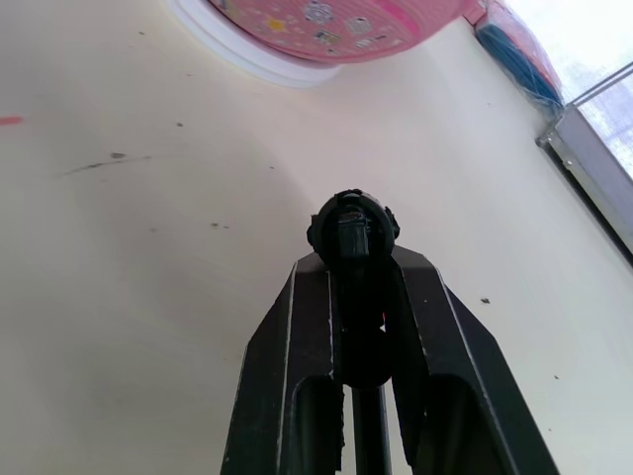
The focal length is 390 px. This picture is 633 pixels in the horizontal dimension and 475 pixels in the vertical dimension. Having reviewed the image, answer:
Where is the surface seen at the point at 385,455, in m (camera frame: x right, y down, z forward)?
(0.015, 0.048, 0.082)

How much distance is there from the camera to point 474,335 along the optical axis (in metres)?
0.065

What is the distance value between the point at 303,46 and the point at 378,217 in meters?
0.119

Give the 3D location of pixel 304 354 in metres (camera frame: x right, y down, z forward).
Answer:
(-0.002, 0.019, 0.062)

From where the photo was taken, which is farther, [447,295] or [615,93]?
[615,93]

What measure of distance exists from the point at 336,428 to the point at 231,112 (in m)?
0.140

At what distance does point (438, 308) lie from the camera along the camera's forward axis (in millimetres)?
68

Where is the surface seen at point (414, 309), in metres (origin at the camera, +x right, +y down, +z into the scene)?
(0.017, 0.013, 0.067)

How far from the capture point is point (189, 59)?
166 mm

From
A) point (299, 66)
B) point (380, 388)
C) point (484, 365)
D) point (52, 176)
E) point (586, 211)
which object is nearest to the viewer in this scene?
point (484, 365)

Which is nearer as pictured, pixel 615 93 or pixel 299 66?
pixel 299 66

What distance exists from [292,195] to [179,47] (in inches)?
3.21

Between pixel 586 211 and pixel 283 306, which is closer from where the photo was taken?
pixel 283 306

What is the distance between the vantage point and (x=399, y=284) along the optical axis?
0.245 feet

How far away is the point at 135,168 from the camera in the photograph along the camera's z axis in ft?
0.410

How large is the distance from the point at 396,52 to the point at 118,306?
16.2 centimetres

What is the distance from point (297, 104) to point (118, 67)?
0.278ft

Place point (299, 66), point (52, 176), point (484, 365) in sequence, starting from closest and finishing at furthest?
point (484, 365)
point (52, 176)
point (299, 66)

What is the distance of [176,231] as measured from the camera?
0.403 ft

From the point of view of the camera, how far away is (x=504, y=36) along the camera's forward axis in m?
0.497

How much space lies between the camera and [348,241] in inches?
3.05

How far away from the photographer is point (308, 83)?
20.6 centimetres

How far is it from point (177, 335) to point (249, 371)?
50 mm
